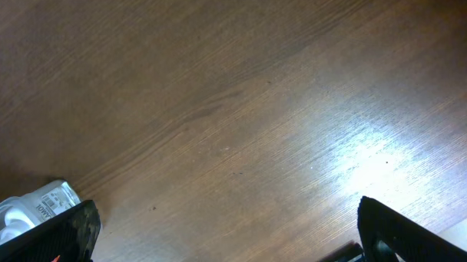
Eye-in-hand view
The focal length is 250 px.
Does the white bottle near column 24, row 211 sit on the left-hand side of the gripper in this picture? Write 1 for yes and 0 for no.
1
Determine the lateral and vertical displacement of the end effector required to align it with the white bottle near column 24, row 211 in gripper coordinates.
left: 9.5 inches, then down: 6.1 inches
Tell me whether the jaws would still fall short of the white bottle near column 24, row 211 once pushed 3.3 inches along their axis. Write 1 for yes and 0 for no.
1
